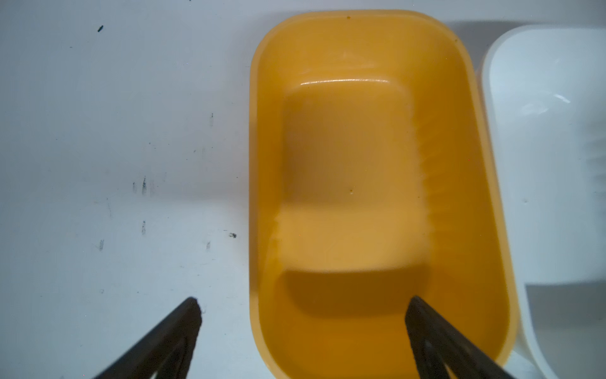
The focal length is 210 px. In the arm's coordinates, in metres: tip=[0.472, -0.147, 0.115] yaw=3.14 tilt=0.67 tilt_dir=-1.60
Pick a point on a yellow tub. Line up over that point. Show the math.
Yellow tub: at (377, 217)
Spot straight below the gripper: (297, 269)
Gap right in the image ≈ 0.075 m
Gap up in the image ≈ 0.043 m
Image right, in the arm's axes = (cos(yaw), sin(yaw)) = (cos(3.14), sin(3.14)) = (-1.000, 0.002)
Image up, in the arm's axes = (-sin(yaw), cos(yaw)) = (-0.002, -1.000)
Move = gap right × image right + gap up × image up = 0.075 × (-1.000, 0.002) + 0.043 × (-0.002, -1.000) = (-0.075, -0.043) m
Target = tip + move = (0.472, -0.147) + (-0.075, -0.043) = (0.397, -0.190) m
Length of the move = √((-0.075)² + (-0.043)²) = 0.086 m
Already lined up (within 0.02 m)? 0.086 ≥ 0.02, so no
